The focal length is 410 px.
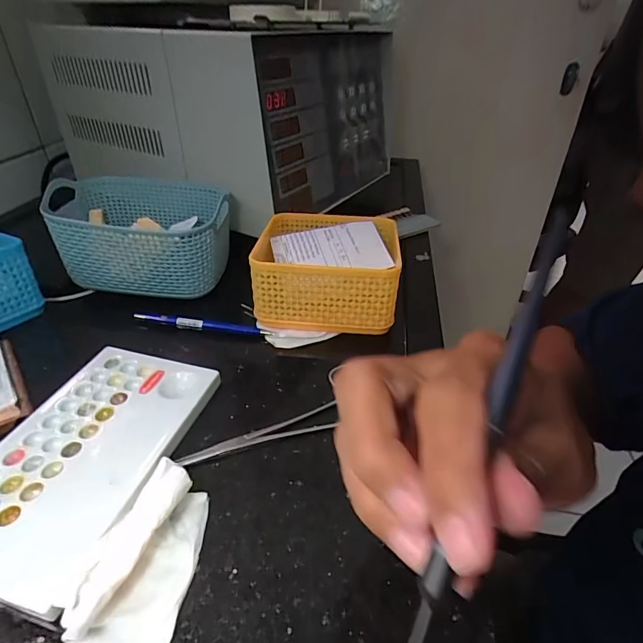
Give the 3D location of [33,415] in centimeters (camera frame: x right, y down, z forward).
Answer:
(-18.0, 5.9, 25.8)

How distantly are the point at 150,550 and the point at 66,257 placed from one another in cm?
30.4

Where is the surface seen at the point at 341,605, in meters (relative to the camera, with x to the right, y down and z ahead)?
(0.009, 0.128, 0.186)

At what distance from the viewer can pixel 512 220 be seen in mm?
1085

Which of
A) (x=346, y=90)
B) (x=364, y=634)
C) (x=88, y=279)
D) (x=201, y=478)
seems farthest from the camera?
(x=346, y=90)

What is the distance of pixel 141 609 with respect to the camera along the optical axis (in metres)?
0.182

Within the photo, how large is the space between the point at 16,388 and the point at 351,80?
1.681 ft

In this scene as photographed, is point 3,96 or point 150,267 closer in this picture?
point 150,267

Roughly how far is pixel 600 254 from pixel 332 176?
954mm

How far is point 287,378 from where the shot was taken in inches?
11.92

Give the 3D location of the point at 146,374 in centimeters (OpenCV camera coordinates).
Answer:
(-12.3, 3.7, 29.0)

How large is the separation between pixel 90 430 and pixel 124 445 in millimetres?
27

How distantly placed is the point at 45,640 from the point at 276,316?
0.250 m

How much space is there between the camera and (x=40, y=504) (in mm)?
212

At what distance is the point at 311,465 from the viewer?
24.4cm

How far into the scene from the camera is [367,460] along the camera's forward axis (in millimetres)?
118

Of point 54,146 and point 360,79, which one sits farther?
point 54,146

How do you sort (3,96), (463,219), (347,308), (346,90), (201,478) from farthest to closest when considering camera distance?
(463,219), (3,96), (346,90), (347,308), (201,478)

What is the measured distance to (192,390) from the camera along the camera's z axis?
276 mm

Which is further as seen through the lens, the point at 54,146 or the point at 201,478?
the point at 54,146

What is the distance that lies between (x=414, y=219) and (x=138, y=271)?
36.2 centimetres

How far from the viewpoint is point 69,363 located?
0.418m

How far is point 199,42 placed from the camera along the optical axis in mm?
394
